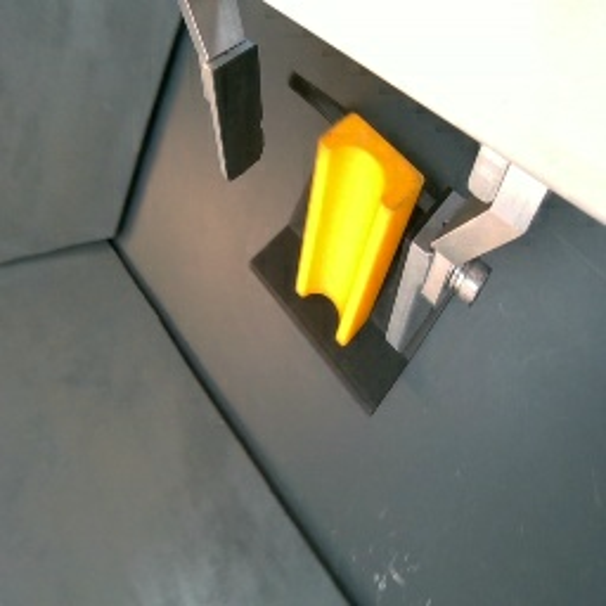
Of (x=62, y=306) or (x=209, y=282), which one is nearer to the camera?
(x=209, y=282)

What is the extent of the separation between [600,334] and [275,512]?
0.248 metres

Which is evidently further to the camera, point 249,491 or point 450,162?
point 249,491

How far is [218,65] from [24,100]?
30.1 centimetres

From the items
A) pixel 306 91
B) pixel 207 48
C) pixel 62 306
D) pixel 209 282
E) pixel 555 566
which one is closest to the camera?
pixel 207 48

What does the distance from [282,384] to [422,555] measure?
5.63 inches

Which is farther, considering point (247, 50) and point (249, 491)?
point (249, 491)

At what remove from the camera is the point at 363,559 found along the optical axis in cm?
29.3

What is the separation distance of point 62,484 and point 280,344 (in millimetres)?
214

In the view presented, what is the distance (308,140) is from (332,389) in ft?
0.478

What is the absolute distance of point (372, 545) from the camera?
288 millimetres

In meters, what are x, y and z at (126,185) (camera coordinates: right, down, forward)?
(-0.172, -0.089, 0.373)

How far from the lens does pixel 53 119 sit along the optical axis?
34.2cm

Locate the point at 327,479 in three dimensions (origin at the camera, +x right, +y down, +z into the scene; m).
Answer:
(0.026, 0.109, 0.302)

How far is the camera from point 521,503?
0.761 feet

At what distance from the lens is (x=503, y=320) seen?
0.746 ft

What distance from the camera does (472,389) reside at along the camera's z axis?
0.240m

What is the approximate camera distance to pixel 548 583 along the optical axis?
0.229 m

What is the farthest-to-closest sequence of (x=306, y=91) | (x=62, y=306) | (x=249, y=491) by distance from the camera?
(x=62, y=306)
(x=249, y=491)
(x=306, y=91)

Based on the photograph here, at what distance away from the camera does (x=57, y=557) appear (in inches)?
11.94

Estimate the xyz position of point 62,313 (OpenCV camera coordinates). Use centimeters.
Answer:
(-24.1, 0.8, 37.8)

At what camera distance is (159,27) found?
0.319m

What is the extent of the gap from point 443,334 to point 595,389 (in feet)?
0.274
